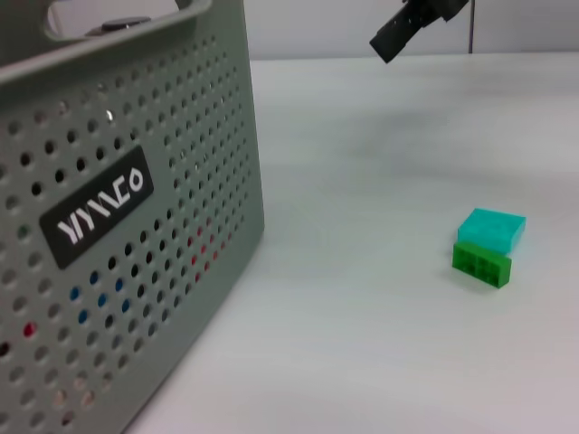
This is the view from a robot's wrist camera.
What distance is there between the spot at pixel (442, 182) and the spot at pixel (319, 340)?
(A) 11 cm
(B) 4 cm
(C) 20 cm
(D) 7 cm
C
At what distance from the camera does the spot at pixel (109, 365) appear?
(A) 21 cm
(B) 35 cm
A
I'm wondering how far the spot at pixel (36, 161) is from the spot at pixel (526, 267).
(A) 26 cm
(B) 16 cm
A
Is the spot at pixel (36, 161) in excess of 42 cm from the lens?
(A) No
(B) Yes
A
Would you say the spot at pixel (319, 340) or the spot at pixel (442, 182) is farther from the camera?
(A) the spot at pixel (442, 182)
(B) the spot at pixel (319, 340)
A
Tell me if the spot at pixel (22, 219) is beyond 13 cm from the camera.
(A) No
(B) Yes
B
